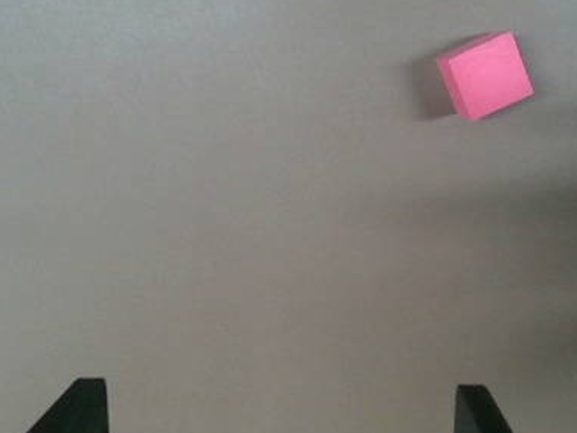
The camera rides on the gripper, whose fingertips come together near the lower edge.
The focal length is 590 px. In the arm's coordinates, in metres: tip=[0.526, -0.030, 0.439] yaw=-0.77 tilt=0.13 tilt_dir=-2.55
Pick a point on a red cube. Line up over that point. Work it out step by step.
Red cube: pixel (486, 75)
Spot straight below the gripper: (320, 162)
Gap right in the image: about 0.148 m
Gap up in the image: about 0.085 m
Image right, in the arm's axes = (cos(yaw), sin(yaw)) = (cos(-0.77), sin(-0.77)) = (0.718, -0.696)
Image up, in the arm's axes = (-sin(yaw), cos(yaw)) = (0.696, 0.718)
Move = gap right * image right + gap up * image up = 0.148 * (0.718, -0.696) + 0.085 * (0.696, 0.718) = (0.165, -0.042) m
Goal = tip + move = (0.526, -0.030) + (0.165, -0.042) = (0.691, -0.072) m
Length of the move = sqrt(0.165^2 + (-0.042)^2) = 0.170 m
Already lined up (within 0.02 m)? 0.170 >= 0.02, so no
